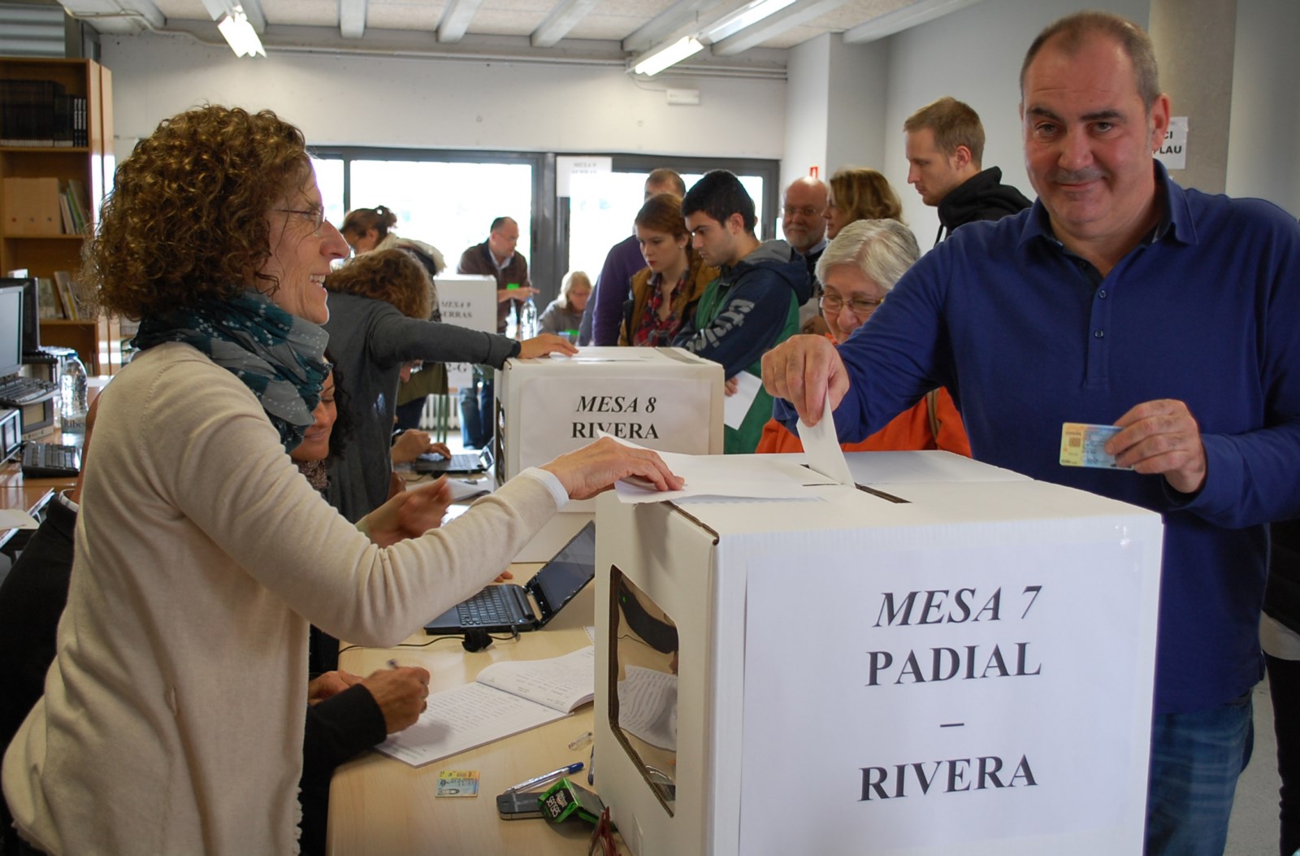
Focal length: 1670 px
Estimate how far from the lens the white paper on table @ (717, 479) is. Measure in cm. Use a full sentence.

The white paper on table @ (717, 479) sits 157.8cm from the camera.

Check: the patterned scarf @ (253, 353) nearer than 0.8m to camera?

Nope.

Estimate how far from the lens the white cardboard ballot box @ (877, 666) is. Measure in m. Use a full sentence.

The estimated depth of the white cardboard ballot box @ (877, 666) from the camera is 1.433m.

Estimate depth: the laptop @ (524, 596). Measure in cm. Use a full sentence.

From the lens, the laptop @ (524, 596) is about 250.5cm away.

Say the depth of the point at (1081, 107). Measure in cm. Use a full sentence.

The point at (1081, 107) appears at a camera distance of 176.1cm.

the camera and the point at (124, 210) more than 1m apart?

Yep.

